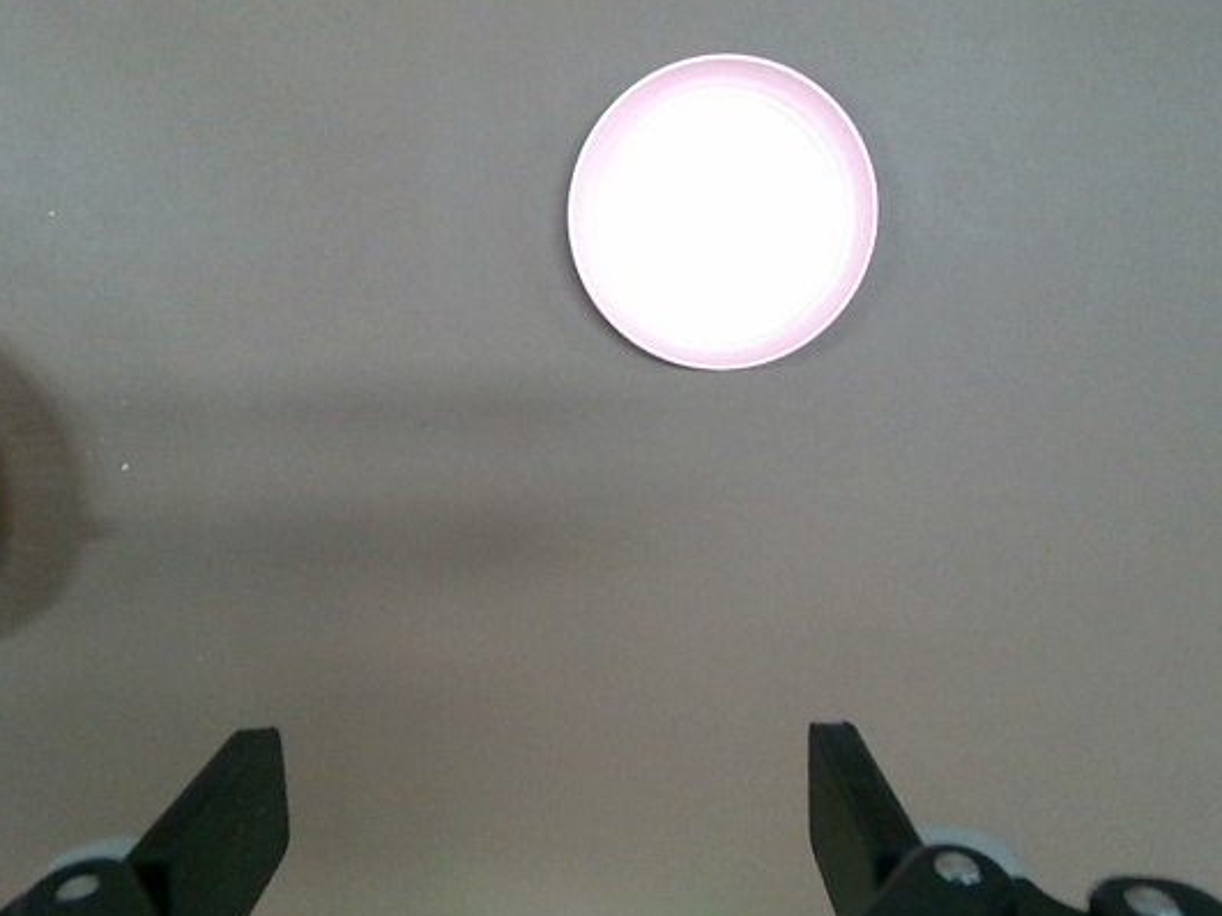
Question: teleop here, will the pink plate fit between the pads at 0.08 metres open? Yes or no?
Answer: no

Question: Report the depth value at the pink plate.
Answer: 0.583 metres

